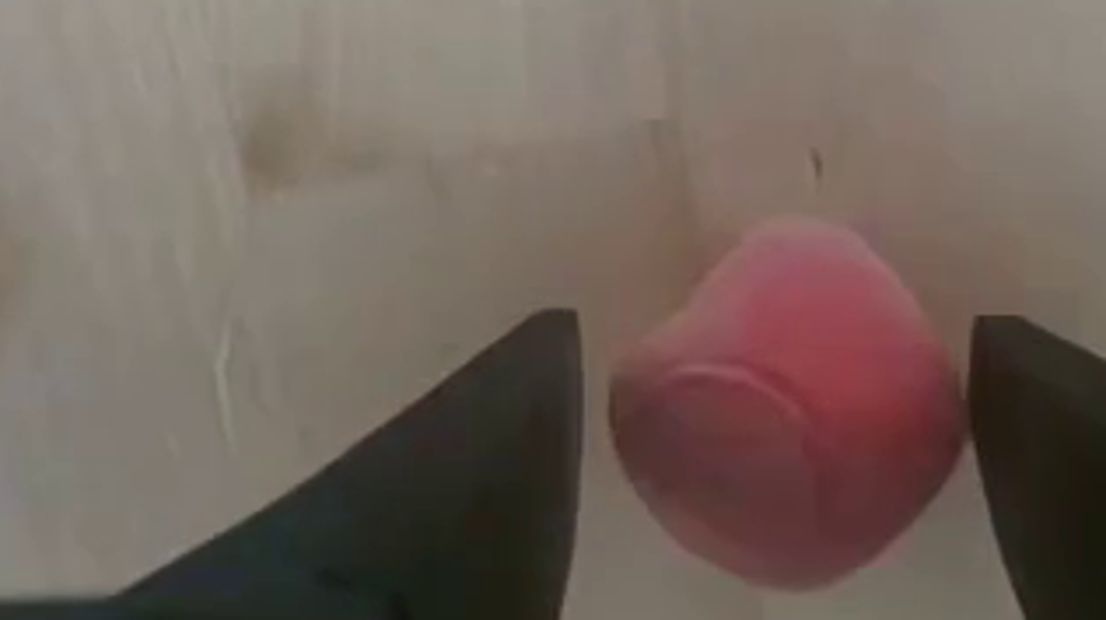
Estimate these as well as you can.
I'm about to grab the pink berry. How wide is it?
about 3.2cm
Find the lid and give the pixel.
I can't spot any lid.
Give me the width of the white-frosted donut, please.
This image doesn't seem to have a white-frosted donut in it.
